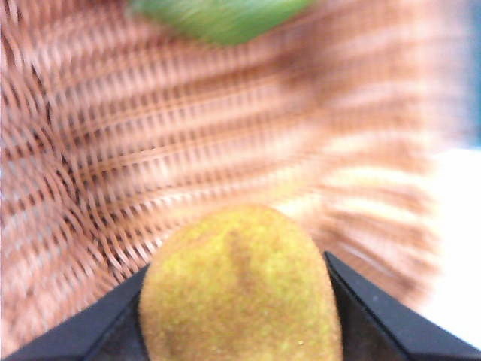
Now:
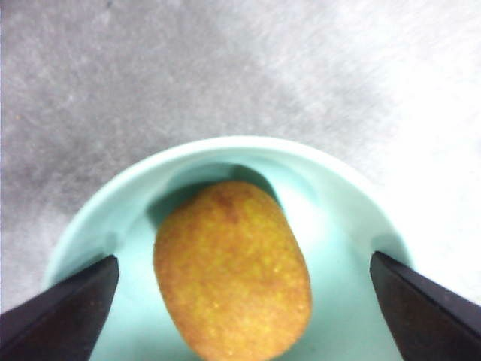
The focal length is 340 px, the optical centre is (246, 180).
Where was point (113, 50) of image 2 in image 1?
out of view
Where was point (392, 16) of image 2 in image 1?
out of view
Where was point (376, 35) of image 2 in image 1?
out of view
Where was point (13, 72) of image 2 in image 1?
out of view
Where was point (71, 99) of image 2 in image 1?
out of view
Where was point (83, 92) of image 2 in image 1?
out of view
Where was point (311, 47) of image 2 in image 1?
out of view
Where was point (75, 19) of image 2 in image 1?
out of view
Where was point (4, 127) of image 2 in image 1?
out of view
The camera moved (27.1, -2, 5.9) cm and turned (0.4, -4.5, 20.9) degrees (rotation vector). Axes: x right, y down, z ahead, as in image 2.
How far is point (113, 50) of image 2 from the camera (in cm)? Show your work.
In image 1: out of view, so can't triangulate
Depth ≈ 14.5 cm
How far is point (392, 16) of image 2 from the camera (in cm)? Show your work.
In image 1: out of view, so can't triangulate
Depth ≈ 15.5 cm
